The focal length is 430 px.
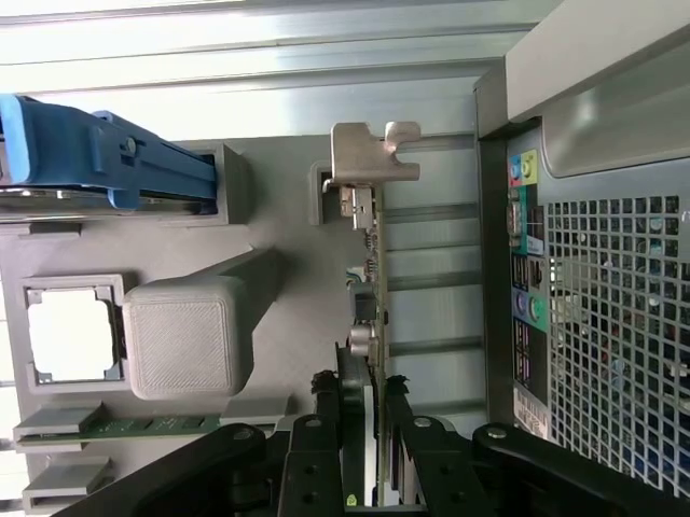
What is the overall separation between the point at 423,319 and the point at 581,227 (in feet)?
0.362

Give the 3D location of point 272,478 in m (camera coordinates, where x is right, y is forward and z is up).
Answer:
(-0.016, 0.096, -0.049)

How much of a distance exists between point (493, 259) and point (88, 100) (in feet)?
0.796

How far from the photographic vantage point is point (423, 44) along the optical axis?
23.6 cm

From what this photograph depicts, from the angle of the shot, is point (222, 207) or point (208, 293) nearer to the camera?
point (208, 293)

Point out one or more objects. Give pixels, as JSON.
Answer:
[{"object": "gpu", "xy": [374, 270]}]

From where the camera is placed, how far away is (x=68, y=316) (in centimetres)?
22.8

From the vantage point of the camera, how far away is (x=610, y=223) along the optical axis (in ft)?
0.484

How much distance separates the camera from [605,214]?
0.150 meters

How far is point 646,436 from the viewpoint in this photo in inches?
5.43

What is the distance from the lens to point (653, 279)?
0.424ft

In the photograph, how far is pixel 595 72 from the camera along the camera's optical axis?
0.413 ft

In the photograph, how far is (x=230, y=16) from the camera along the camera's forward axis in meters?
0.233

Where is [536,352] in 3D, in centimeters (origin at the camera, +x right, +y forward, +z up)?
(9.6, 21.2, -4.4)

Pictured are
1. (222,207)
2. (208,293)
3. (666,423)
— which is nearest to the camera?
(208,293)

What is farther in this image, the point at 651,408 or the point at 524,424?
the point at 524,424

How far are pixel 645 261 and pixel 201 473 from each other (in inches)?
5.48

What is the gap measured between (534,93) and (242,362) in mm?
148
